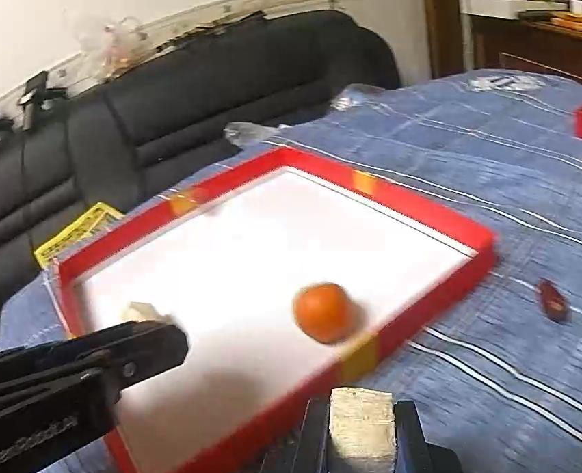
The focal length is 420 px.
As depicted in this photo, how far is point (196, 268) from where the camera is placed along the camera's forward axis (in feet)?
1.08

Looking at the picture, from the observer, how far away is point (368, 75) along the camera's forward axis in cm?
130.6

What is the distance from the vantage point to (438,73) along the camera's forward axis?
1.39 m

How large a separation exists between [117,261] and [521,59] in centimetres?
109.0

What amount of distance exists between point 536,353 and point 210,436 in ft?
0.60

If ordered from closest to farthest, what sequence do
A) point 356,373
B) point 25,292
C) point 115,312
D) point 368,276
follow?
1. point 356,373
2. point 368,276
3. point 115,312
4. point 25,292

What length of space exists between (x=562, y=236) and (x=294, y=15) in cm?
128.4

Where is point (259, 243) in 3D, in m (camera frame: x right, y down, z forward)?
(-0.025, 0.005, 0.341)

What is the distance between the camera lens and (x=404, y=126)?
1.630ft

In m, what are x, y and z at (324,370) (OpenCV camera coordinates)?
(0.015, 0.063, 0.192)

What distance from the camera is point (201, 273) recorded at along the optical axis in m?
0.32

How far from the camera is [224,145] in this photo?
1.21 meters

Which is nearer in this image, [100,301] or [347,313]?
[347,313]

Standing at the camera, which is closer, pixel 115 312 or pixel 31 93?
pixel 115 312

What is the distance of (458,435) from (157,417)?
16.5cm

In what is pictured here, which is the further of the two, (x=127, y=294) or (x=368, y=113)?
(x=368, y=113)

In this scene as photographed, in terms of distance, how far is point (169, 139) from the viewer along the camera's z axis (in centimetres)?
118.3

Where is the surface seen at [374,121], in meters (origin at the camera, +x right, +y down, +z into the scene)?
(0.103, -0.152, 0.528)

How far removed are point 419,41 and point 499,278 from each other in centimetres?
155.4

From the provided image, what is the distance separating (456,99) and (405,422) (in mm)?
563

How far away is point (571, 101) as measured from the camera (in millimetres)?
499

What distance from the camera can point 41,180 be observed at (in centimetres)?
107.4

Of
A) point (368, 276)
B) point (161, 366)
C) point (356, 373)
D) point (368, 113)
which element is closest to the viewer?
point (161, 366)
